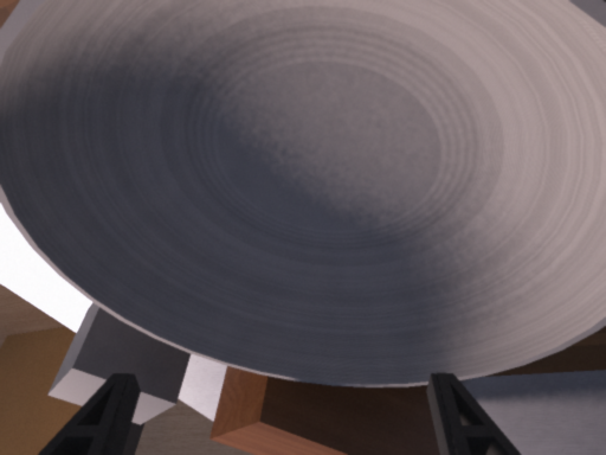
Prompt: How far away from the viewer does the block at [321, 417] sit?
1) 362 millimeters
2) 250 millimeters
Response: 2)

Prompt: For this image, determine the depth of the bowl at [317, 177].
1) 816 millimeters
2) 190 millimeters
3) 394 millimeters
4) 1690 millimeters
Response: 2)

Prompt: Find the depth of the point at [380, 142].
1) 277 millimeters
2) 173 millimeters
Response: 2)

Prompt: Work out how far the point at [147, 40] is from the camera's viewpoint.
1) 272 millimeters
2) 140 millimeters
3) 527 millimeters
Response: 2)

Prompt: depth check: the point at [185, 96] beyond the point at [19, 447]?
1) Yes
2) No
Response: 2)

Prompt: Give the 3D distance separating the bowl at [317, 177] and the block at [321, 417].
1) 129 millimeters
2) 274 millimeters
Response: 1)

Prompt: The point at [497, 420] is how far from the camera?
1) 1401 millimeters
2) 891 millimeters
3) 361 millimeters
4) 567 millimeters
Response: 3)

